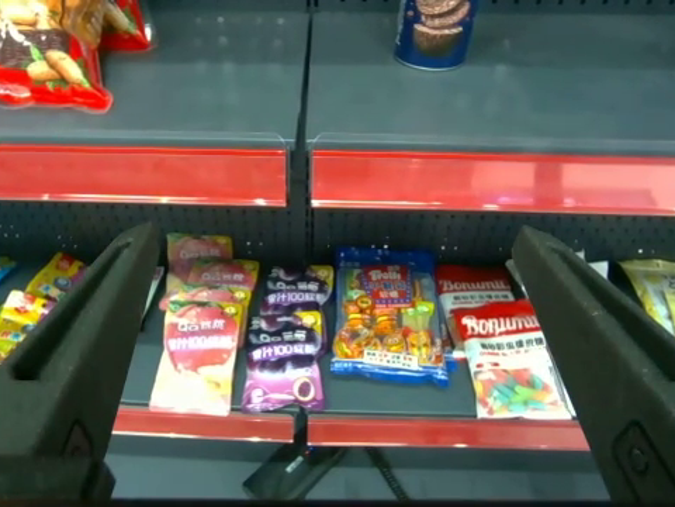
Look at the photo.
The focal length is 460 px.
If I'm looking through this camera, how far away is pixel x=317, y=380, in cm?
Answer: 60.5 centimeters from the camera.
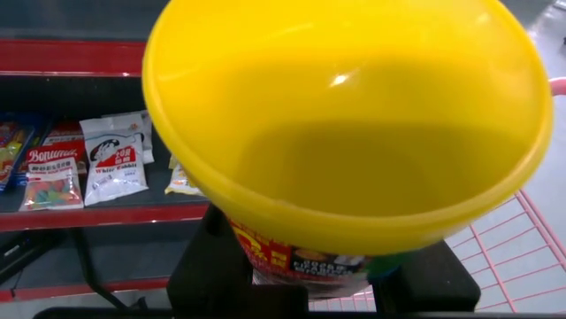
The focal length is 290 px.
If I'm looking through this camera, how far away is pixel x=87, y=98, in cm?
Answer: 73.3 centimeters from the camera.
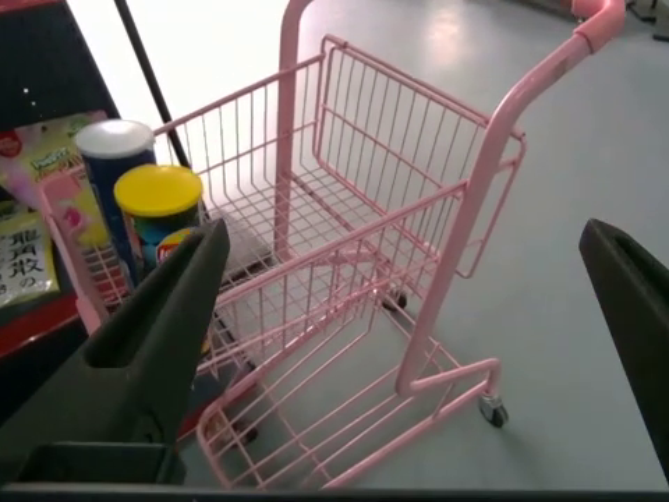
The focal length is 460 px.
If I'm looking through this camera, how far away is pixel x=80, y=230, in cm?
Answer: 73.2 centimeters from the camera.
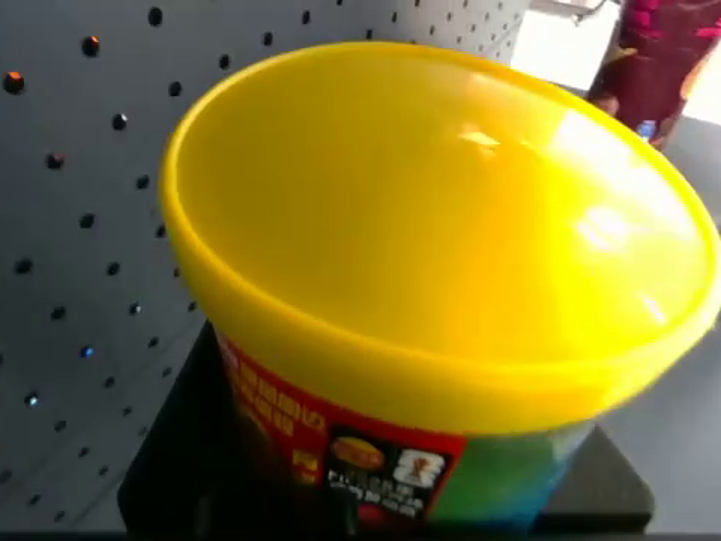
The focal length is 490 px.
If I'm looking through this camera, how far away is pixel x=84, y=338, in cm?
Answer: 18.2 centimeters from the camera.
